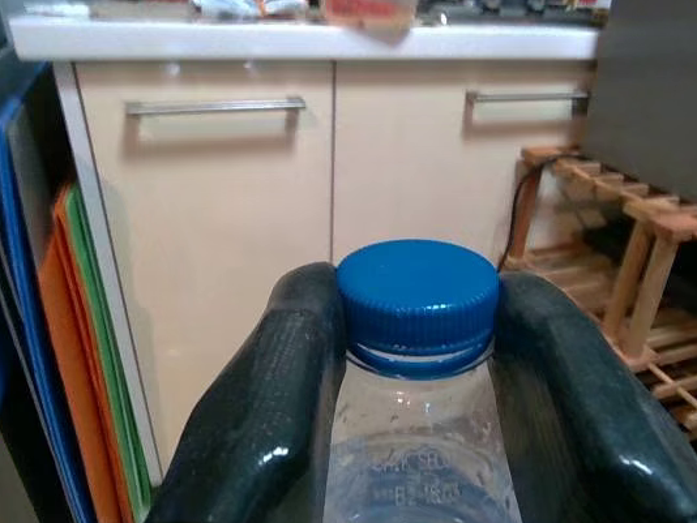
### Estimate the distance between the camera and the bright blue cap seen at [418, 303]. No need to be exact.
about 8 centimeters

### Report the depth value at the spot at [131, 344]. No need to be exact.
about 76 centimeters

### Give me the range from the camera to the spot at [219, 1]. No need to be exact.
about 58 centimeters

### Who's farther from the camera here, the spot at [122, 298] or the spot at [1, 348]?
the spot at [122, 298]

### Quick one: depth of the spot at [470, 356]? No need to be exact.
about 8 centimeters

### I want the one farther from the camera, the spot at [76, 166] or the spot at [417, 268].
the spot at [76, 166]

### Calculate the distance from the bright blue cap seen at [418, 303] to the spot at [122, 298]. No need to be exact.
about 71 centimeters

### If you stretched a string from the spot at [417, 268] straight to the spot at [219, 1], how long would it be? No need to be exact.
about 59 centimeters

